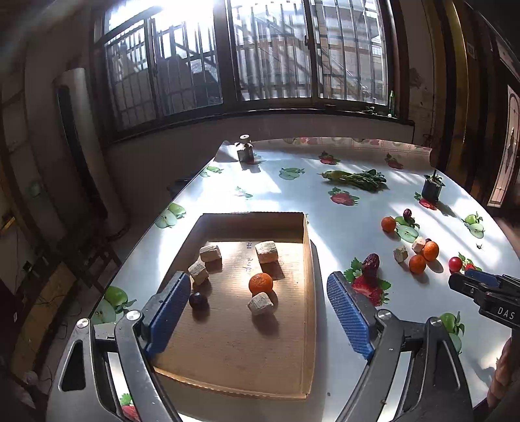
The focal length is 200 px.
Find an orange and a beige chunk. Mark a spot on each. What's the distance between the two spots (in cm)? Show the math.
Orange: pixel (260, 281), depth ~ 25.6 cm
Beige chunk: pixel (266, 249), depth ~ 30.0 cm
Offset across the image ~ 3.8 cm
Depth offset = 30.0 - 25.6 = 4.4 cm
Distance = sqrt(offset across the image**2 + depth offset**2) = sqrt(3.8**2 + 4.4**2) = 5.8 cm
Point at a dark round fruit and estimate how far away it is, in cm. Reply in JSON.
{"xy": [197, 301], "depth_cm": 24.8}
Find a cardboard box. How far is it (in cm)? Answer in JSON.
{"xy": [228, 351], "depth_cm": 20.3}
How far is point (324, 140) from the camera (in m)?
0.68
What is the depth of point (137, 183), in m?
1.65
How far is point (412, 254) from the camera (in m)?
0.29
